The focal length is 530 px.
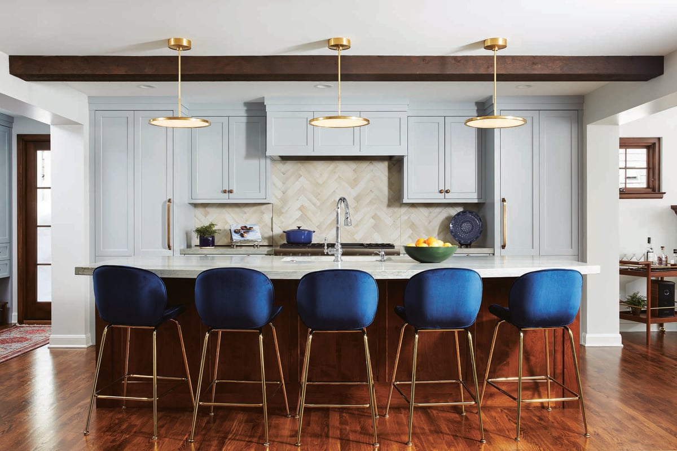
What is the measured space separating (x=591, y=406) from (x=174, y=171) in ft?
13.6

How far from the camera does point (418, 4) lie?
3.13m

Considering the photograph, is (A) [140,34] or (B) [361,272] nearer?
(B) [361,272]

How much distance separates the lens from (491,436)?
302 centimetres

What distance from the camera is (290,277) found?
3.01 m

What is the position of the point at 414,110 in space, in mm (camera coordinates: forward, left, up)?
(5504, -792, 1187)

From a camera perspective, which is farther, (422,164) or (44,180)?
(44,180)

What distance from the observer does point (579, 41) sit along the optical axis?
3725mm

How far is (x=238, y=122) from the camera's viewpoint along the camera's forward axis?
5.53m

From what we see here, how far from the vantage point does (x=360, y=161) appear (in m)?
5.92

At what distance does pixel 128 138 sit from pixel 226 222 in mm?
1336

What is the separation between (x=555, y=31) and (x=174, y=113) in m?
3.55

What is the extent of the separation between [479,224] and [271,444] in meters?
3.56

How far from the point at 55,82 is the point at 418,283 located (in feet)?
12.2

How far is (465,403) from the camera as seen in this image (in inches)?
119

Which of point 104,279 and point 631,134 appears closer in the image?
point 104,279

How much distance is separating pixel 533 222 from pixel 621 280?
1.57m

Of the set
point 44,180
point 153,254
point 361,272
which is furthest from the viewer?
point 44,180

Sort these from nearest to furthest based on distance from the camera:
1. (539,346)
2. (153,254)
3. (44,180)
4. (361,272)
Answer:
1. (361,272)
2. (539,346)
3. (153,254)
4. (44,180)

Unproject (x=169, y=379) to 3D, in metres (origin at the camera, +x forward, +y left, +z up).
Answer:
(3.34, 1.06, -0.96)

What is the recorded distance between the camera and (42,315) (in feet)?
21.5

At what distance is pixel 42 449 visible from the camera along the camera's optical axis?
2855mm

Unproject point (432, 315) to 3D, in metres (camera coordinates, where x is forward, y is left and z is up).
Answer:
(2.89, -0.51, -0.49)
